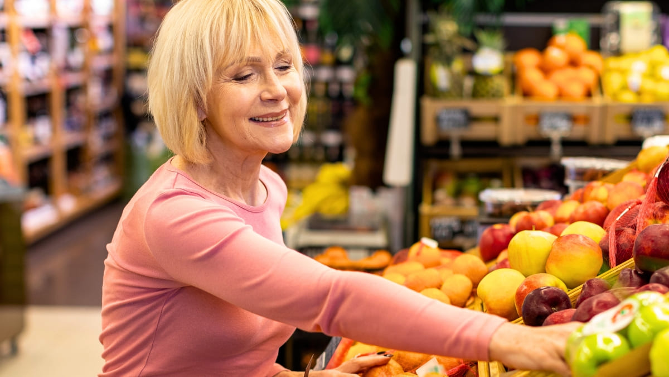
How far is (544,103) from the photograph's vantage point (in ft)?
12.0

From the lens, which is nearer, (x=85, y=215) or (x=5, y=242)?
(x=5, y=242)

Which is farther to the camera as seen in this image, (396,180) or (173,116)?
(396,180)

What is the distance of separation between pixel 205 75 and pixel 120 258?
379 mm

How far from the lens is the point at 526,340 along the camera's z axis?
1034 mm

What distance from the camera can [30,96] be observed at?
282 inches

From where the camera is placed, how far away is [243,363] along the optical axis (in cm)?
151

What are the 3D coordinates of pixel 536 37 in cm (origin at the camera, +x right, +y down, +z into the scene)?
(114, -85, 424)

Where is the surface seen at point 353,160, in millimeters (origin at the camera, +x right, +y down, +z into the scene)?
(124, -179, 4824)

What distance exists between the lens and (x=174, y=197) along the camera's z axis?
1292mm

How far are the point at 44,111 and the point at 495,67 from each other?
506 cm

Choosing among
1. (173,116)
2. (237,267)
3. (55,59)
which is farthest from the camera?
(55,59)

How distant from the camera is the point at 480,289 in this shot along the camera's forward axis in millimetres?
1542

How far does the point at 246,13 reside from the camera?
1.40m

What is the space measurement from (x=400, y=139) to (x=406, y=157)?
0.09 m

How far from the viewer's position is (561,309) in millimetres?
1239

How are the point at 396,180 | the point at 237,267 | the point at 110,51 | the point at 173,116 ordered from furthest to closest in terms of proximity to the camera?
the point at 110,51 > the point at 396,180 > the point at 173,116 > the point at 237,267

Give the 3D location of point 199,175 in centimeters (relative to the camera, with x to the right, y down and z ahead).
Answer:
(-27, -3, 148)

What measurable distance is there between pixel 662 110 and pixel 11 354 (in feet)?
12.2

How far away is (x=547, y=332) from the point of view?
1030 mm

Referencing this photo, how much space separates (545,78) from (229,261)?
3023mm

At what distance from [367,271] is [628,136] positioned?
1.90 metres

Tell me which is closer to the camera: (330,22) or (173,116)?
(173,116)
